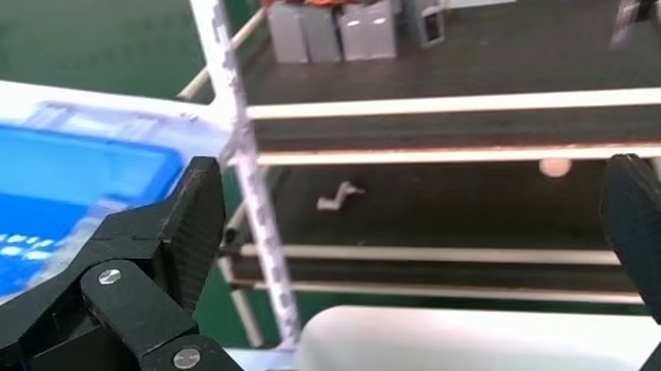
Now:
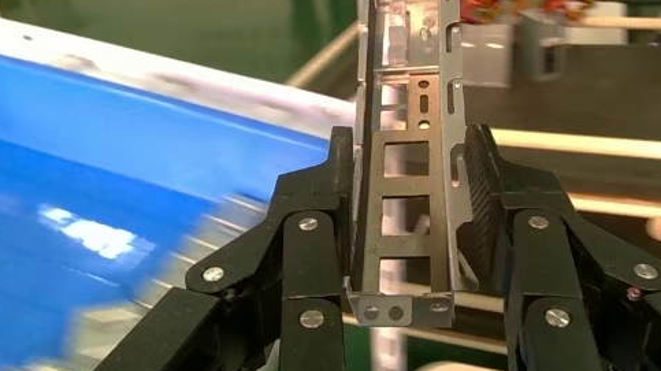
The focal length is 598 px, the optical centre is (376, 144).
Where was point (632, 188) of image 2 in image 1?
[500, 136]
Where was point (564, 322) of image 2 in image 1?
on the gripper
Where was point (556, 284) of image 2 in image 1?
on the gripper
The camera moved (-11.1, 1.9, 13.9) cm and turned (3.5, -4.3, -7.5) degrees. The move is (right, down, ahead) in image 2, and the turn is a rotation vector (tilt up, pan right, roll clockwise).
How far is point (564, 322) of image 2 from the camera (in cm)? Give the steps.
Same point in image 1: it moves with the camera, so can't triangulate
Estimated depth ≈ 9.2 cm
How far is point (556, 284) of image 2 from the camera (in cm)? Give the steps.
Same point in image 1: it moves with the camera, so can't triangulate
Estimated depth ≈ 10.1 cm
